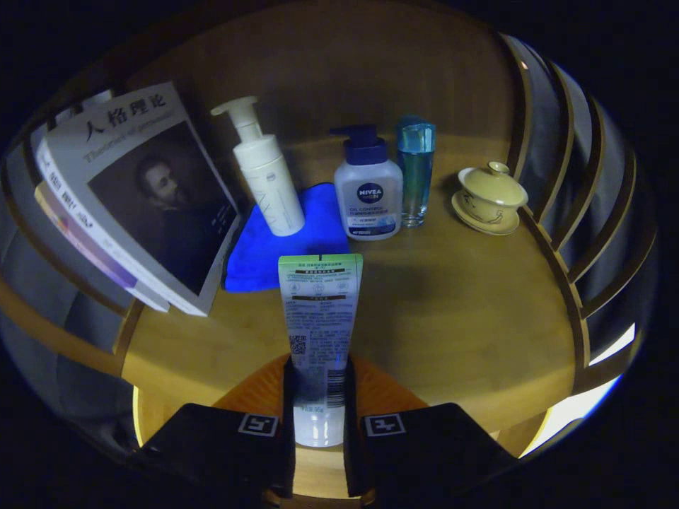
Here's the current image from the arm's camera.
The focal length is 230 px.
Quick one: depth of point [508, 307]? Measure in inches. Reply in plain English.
It's 5.7 in away.
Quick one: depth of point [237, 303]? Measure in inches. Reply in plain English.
It's 7.9 in away.
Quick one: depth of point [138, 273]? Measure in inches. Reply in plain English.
It's 5.6 in away.
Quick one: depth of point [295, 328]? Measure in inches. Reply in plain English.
It's 4.5 in away.
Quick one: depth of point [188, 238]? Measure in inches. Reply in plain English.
It's 7.7 in away.
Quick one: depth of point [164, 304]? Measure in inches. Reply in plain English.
It's 7.9 in away.
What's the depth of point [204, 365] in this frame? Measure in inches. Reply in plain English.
Somewhere near 6.0 in.
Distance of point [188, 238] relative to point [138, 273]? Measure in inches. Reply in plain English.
approx 2.7 in
